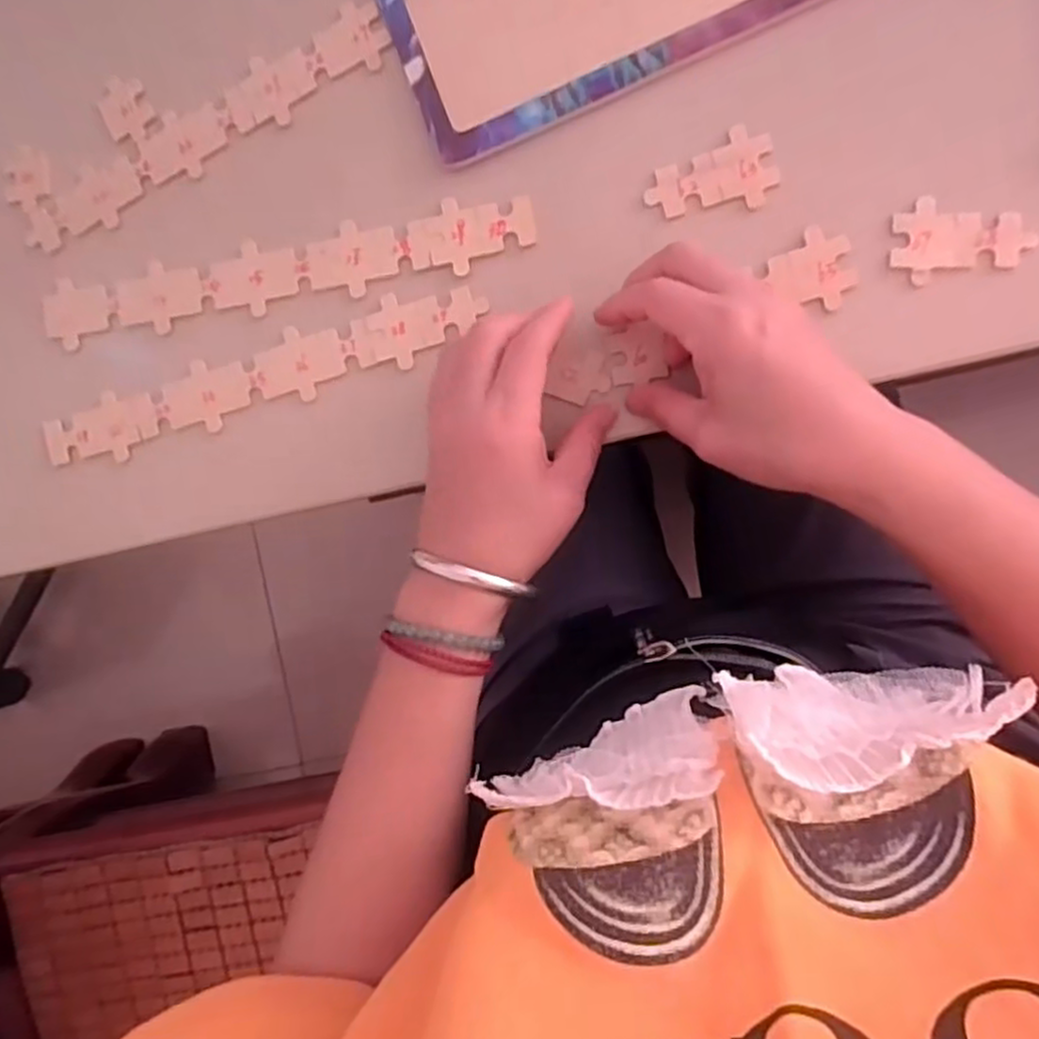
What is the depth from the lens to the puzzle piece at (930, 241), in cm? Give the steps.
Edge pixels: (891, 229), (983, 229)
Real size parallel to the image plane ≈ 4.2 cm
Apparent size = 983 - 891 = 92 px
Focal length ≈ 730 px
Distance = focal length * real size / apparent size = 730 * 4.2 / 92 = 33.3 cm
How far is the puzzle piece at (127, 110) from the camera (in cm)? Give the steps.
Edge pixels: (112, 79), (142, 140)
Real size parallel to the image plane ≈ 3.7 cm
Apparent size = sqrt((142 - 112)^2 + (140 - 79)^2) = 68 px
Distance = focal length * real size / apparent size = 730 * 3.7 / 68 = 39.7 cm
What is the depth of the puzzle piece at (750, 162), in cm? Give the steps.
Edge pixels: (745, 126), (746, 206)
Real size parallel to the image plane ≈ 3.7 cm
Apparent size = sqrt((746 - 745)^2 + (206 - 126)^2) = 80 px
Distance = focal length * real size / apparent size = 730 * 3.7 / 80 = 33.8 cm
